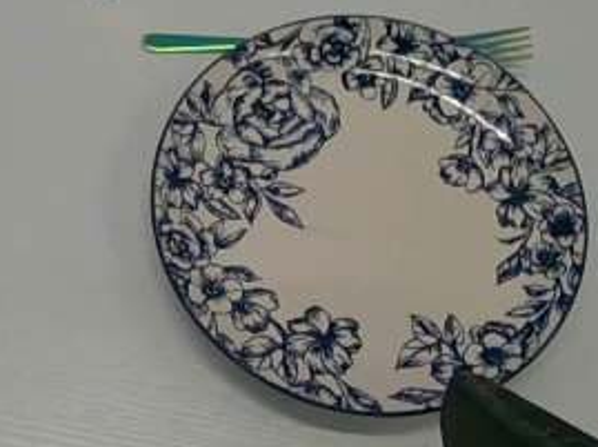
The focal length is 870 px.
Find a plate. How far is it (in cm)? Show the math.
Pixel: (372, 207)
Edge pixels: (152, 215), (585, 215)
Apparent size = 585 - 152 = 433 px
Physical size: about 21.4 cm
Distance from the camera = focal length * physical size / apparent size = 870 * 21.4 / 433 = 43.0 cm
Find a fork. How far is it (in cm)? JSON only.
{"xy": [510, 43], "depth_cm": 48.6}
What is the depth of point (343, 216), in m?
0.441
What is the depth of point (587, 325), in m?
0.429
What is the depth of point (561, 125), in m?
0.468
